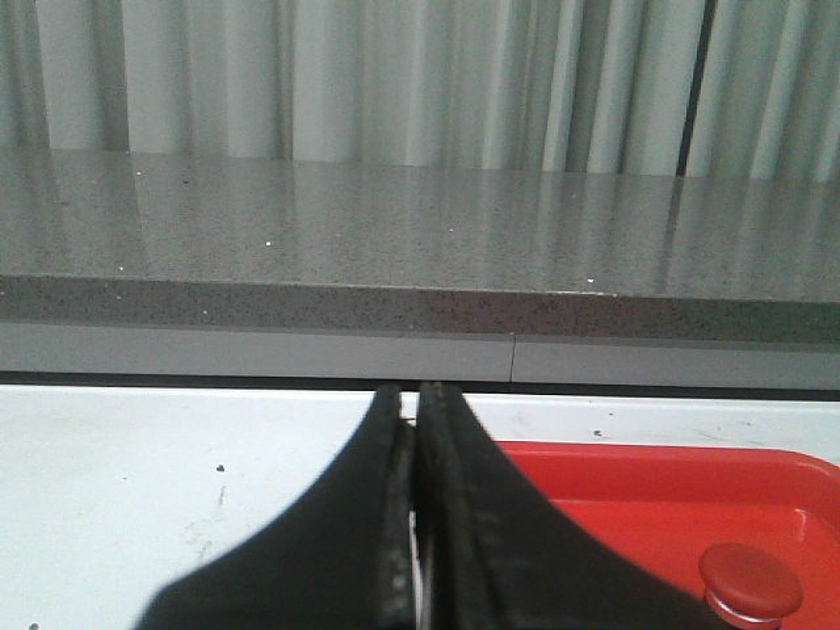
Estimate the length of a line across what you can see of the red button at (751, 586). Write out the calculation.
Actual size ≈ 3.6 cm
Edge pixels: (705, 586), (801, 586)
Size in pixels = 801 − 705 = 96 px
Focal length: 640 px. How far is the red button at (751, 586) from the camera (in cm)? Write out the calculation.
Depth = focal length × actual size ÷ size in pixels = 640 × 3.6 ÷ 96 = 24.0 cm
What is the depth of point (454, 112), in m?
1.01
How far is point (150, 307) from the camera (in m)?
0.52
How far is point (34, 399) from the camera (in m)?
0.52
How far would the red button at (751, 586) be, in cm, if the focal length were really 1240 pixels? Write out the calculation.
Depth = focal length × actual size ÷ size in pixels = 1240 × 3.6 ÷ 96 = 46.5 cm
